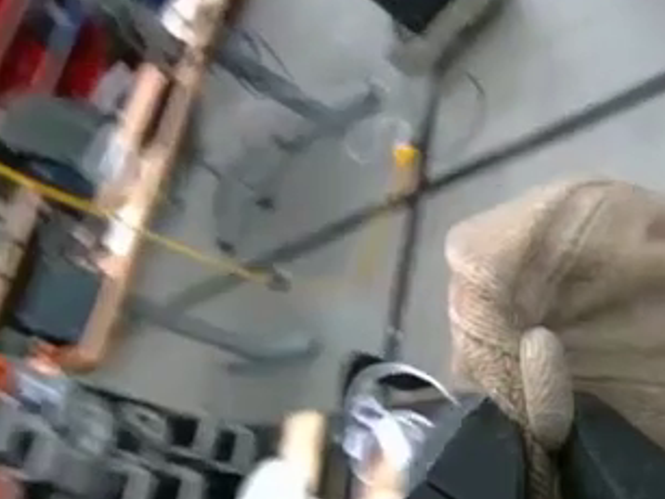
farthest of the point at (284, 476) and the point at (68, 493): point at (68, 493)
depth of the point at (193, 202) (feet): 15
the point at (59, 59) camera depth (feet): 16
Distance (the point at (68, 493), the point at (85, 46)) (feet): 12
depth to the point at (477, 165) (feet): 8
